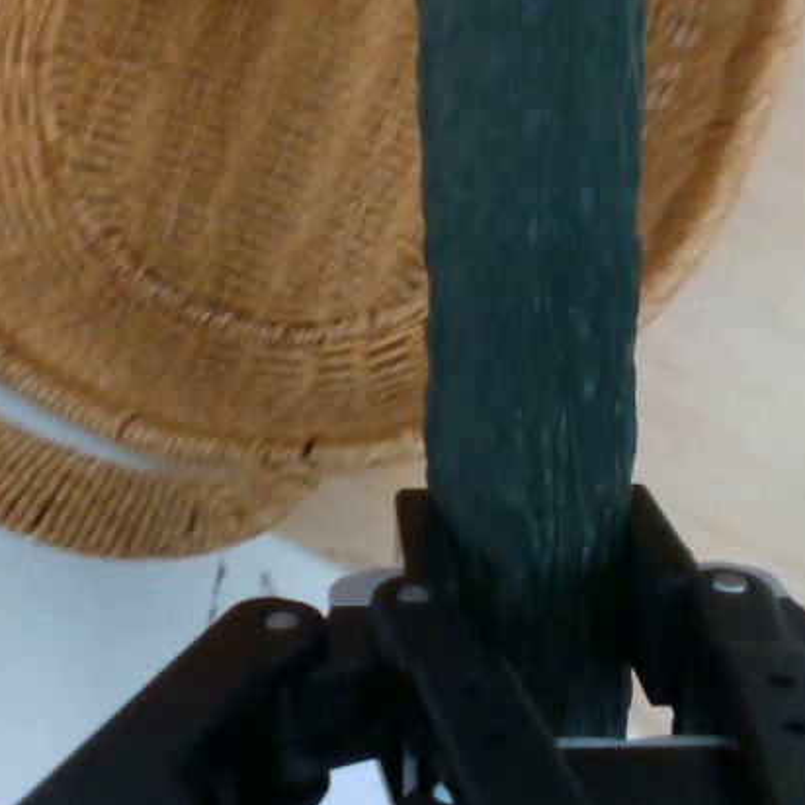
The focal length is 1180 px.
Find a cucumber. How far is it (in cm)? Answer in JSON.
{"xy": [530, 286], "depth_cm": 16.4}
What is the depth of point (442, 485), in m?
0.179
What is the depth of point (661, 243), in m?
0.318
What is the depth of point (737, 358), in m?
0.384
